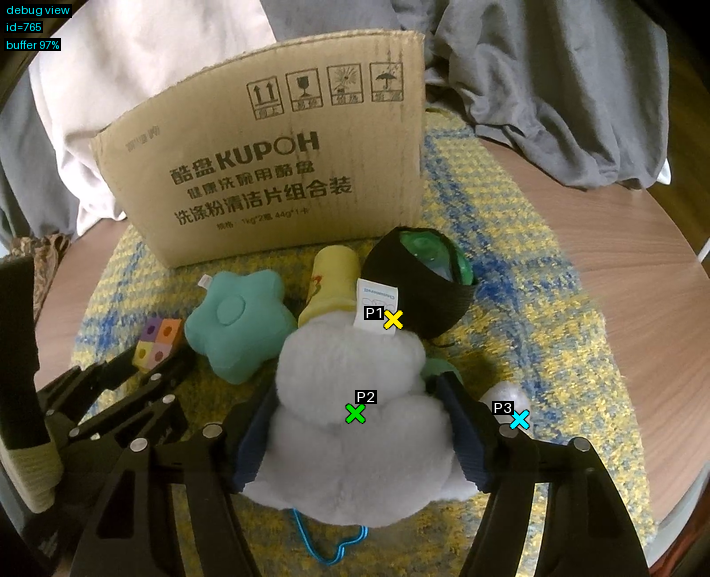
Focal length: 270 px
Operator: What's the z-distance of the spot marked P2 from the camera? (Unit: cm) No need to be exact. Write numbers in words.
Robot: eight centimetres
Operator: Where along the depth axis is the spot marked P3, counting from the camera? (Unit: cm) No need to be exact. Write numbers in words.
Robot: nine centimetres
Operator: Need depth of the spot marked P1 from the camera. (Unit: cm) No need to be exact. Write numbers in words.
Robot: eleven centimetres
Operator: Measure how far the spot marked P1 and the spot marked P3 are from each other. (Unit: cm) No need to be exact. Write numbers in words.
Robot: seven centimetres
